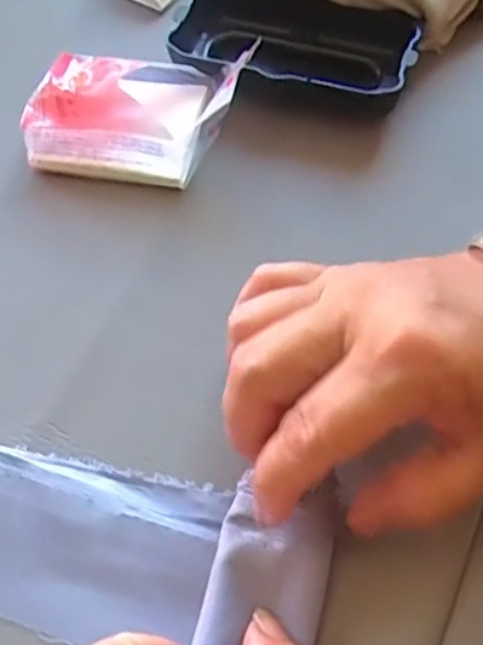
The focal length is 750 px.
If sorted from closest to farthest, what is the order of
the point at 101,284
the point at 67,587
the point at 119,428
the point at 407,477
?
the point at 407,477 < the point at 67,587 < the point at 119,428 < the point at 101,284

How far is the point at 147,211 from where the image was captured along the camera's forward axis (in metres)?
0.326

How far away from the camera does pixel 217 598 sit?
0.240 meters

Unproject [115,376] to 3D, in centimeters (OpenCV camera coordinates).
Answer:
(-4.9, 2.1, 29.3)

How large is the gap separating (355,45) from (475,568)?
0.782ft

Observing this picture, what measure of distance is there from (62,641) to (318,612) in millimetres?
84

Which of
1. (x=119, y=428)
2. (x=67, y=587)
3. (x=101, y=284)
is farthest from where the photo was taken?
(x=101, y=284)

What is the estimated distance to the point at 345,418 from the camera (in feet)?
0.679

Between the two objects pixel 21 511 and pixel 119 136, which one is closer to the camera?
pixel 21 511

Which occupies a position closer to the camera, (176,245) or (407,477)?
(407,477)

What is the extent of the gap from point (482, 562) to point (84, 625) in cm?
13.2

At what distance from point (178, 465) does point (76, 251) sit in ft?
0.354

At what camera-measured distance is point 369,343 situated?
8.26 inches

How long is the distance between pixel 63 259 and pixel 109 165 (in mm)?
47

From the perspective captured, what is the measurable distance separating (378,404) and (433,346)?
0.072 ft

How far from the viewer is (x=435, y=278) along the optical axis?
0.223m

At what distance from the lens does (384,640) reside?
242mm

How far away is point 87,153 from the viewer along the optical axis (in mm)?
331

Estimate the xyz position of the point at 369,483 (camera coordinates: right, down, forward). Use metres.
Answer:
(0.041, 0.051, 0.239)

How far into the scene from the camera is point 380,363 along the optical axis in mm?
205

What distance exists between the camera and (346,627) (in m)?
0.243

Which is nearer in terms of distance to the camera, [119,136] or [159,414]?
[159,414]

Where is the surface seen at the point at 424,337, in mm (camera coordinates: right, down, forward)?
(50, 4, 203)
